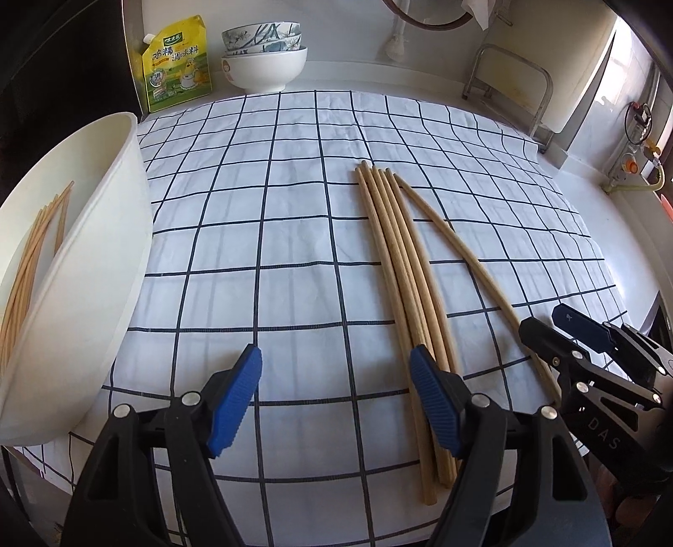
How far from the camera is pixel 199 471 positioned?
0.143 ft

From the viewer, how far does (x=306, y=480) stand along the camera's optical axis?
0.093 meters

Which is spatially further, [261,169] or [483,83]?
[483,83]

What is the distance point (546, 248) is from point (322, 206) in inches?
8.62

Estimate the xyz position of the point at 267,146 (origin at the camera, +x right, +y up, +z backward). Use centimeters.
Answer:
(-6.8, 13.4, -22.2)

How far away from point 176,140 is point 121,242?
0.217 meters

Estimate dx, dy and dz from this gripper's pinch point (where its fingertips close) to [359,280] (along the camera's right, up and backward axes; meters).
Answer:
(0.014, 0.036, -0.021)

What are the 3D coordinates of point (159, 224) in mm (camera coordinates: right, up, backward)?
(-138, 45, -164)

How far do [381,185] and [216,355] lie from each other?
168 millimetres

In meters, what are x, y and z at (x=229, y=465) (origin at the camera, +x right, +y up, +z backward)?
(-0.050, -0.087, -0.092)

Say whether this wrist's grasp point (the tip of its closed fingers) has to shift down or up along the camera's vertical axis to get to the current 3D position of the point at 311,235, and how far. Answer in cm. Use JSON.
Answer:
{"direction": "up", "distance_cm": 6.5}

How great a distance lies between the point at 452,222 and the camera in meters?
0.188

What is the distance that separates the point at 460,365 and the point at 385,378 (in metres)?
0.046

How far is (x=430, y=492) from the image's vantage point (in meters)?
0.089

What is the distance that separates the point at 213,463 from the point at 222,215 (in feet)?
0.523

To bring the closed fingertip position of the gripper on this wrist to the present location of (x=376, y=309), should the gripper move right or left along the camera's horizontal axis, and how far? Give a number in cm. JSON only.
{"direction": "right", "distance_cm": 2.3}

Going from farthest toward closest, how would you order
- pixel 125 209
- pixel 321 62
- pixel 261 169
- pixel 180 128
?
pixel 321 62
pixel 180 128
pixel 261 169
pixel 125 209

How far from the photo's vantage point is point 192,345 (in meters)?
0.122

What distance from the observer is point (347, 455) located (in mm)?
101

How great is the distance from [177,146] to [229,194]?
0.442 feet

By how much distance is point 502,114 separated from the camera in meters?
0.362

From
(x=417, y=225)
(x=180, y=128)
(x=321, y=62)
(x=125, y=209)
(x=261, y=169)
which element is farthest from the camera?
(x=321, y=62)

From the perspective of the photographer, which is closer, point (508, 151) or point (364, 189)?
point (364, 189)

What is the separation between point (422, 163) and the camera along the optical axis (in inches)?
9.02

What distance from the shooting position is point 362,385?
0.120m

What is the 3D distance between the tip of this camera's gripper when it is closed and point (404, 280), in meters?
0.056

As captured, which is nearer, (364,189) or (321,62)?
(364,189)
